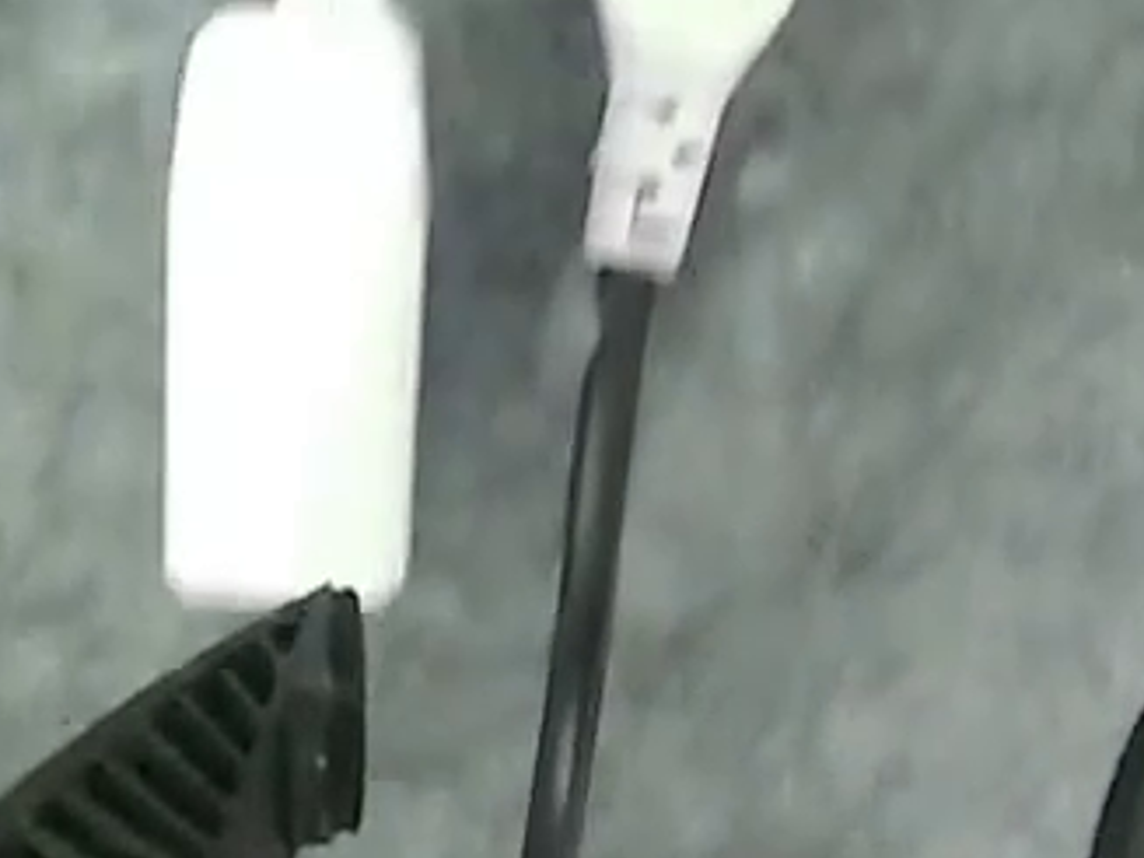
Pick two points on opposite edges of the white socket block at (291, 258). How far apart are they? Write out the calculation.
True span ≈ 2.3 cm
Opposite edges: (165, 256), (424, 262)
Span in pixels = sqrt((424 - 165)^2 + (262 - 256)^2) = 259 px
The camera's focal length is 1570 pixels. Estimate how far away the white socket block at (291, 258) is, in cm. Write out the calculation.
Depth = focal length * true span / span in pixels = 1570 * 2.3 / 259 = 13.9 cm
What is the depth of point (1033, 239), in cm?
17.2
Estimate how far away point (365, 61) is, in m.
0.140
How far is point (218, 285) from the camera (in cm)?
14.2
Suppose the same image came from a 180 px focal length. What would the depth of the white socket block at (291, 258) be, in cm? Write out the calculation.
Depth = focal length * true span / span in pixels = 180 * 2.3 / 259 = 1.6 cm
